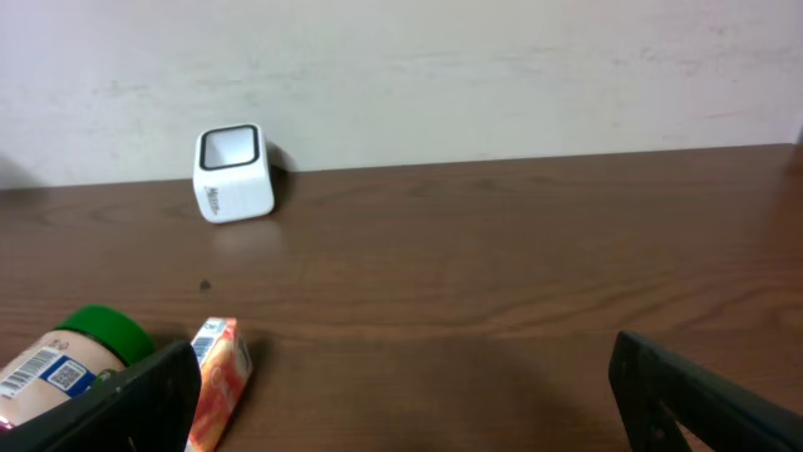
The side-to-side move that centers the gripper on the green-lidded jar located at x=98, y=343 is 19.1 cm to the left.
Along the tool axis, the orange box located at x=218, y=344 sits beyond the tool tip by 12.9 cm.
Measured from the camera, the green-lidded jar located at x=98, y=343 is 25.6 cm away.
